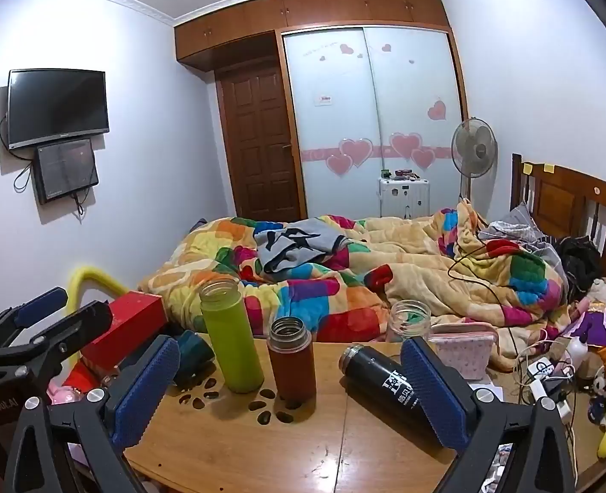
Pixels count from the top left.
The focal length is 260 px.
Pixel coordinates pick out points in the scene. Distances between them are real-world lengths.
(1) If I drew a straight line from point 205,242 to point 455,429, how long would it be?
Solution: The distance is about 121.2 centimetres.
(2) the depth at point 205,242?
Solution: It's 116.3 centimetres away.
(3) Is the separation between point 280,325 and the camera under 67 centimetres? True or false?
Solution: True.
